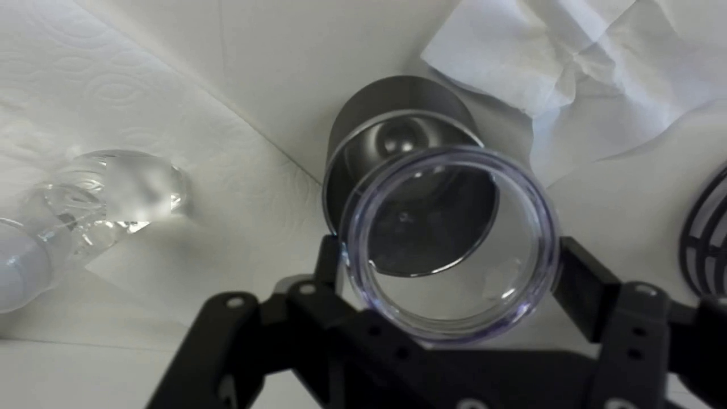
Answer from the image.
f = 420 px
From this vantage point, how far off is pixel column 125, row 129? Tell me briefly. Answer: Estimated at 28.9 cm.
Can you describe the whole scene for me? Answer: A black gripper is holding a clear, round, see-through object above a dark grey metallic cup on a pale surface. A clear bottle-like object is on the left and crumpled white paper is at the upper right. Part of a round, striped object shows at the right edge.
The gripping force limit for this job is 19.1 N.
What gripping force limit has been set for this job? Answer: The gripping force limit is 19.1 N.
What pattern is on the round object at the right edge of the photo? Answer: Dark and light stripes
Find the distance between pixel column 576, row 347 and the camera. Tell me briefly. Answer: Roughly 37.0 cm.
Tell me how far into the scene the spot located at column 460, row 295 sits, measured from the camera. Tell me briefly. Answer: Depth: 33.7 cm.
From the camera, how far is pixel column 533, row 156? Tell me briefly. Answer: Close to 28.2 cm.
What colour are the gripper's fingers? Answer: The gripper's fingers are black.
